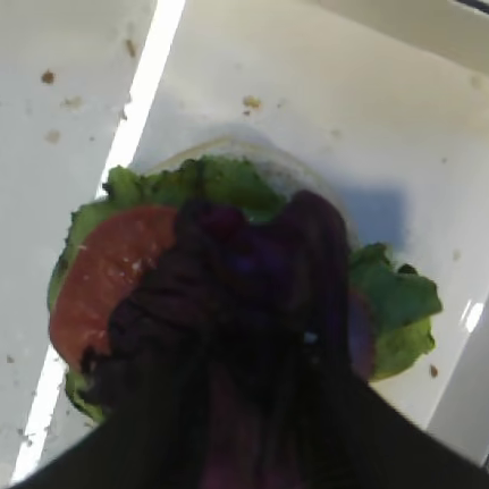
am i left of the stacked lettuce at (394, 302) yes
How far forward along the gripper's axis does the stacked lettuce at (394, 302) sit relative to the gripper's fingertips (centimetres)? approx. 2.8 cm
